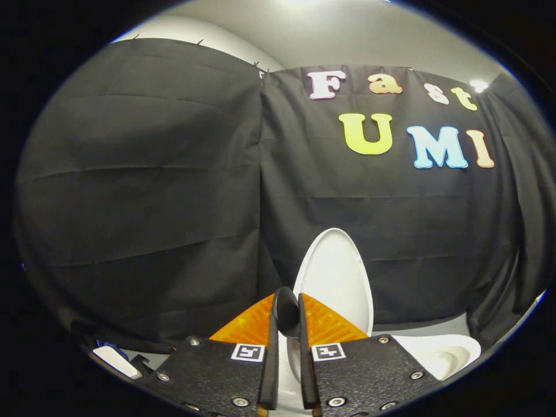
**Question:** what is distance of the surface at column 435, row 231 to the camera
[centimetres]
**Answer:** 74.6 centimetres

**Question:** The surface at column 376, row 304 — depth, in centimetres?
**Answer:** 84.1 centimetres

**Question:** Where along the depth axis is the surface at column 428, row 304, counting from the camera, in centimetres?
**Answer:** 69.8 centimetres

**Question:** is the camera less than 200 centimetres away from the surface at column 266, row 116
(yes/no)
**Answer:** yes

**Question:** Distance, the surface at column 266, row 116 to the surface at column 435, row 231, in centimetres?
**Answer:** 128.9 centimetres

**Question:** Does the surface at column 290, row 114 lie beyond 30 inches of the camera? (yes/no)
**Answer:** yes

